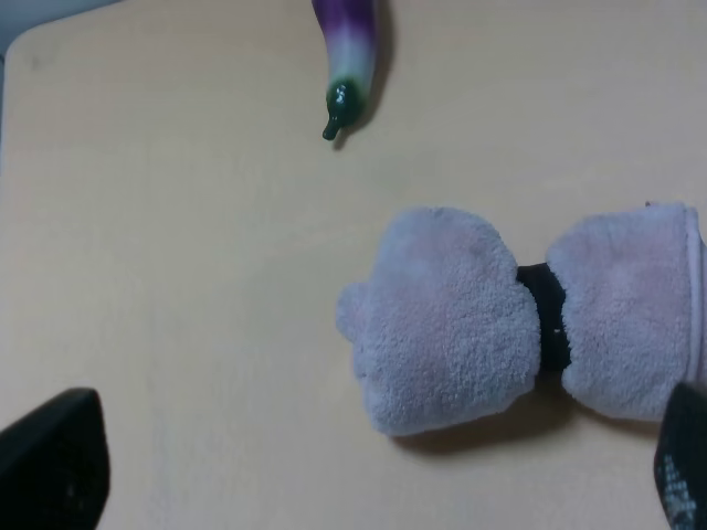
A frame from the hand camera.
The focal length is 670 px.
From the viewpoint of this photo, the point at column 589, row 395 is 31.3 cm away.
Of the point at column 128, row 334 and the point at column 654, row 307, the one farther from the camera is the point at column 128, row 334.
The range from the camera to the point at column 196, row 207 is 46.2 cm.
